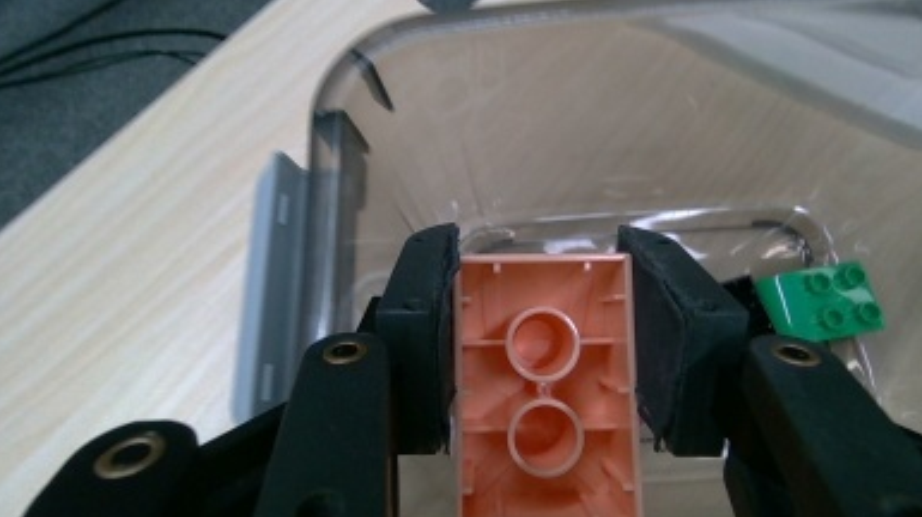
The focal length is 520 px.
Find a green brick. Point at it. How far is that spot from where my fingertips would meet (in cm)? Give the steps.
Where the fingertips would meet: at (537, 279), depth ≈ 11.4 cm
Green brick: at (820, 300), depth ≈ 22.9 cm
Ahead = object depth - fingertip depth = 22.9 - 11.4 = 11.5 cm
Right of the fingertips ≈ 13.6 cm
Down from the fingertips ≈ 1.7 cm
Total distance = √(ahead² + right² + down²) = √(11.5² + 13.6² + 1.7²) = 17.9 cm
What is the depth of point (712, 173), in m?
0.280
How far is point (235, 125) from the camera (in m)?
0.309
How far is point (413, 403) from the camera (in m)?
0.078
